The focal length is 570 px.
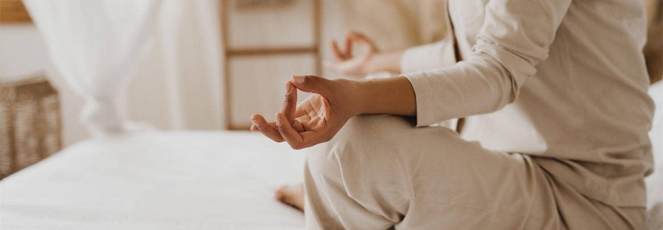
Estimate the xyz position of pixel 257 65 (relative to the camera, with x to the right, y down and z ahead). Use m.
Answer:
(-0.32, -0.21, 2.46)

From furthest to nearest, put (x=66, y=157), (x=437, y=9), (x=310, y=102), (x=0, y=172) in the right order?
(x=437, y=9)
(x=0, y=172)
(x=66, y=157)
(x=310, y=102)

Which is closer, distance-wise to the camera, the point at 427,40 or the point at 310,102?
the point at 310,102

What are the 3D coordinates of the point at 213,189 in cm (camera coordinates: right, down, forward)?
(-22, 14, 107)

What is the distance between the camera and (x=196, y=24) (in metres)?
2.43

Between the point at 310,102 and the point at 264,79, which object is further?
the point at 264,79

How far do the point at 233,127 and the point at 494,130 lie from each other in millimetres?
1725

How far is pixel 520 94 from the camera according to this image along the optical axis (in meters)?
0.81

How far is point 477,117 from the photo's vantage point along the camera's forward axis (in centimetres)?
90

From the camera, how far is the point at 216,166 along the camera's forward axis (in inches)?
48.2

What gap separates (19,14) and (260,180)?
1635 mm

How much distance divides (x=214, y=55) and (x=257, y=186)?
4.76 feet

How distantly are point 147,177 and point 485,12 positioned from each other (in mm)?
739

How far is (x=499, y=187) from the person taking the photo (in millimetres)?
739

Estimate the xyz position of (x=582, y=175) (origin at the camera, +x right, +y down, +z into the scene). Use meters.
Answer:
(0.35, 0.08, 0.79)

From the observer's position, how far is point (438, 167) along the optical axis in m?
0.69

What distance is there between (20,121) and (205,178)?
3.43ft

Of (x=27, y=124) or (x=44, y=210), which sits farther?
(x=27, y=124)

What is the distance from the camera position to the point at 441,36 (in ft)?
7.46

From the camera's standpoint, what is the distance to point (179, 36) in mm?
2432

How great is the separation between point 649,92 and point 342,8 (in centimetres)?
135

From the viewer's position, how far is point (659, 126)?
42.5 inches

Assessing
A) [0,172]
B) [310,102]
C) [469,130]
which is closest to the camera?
[310,102]
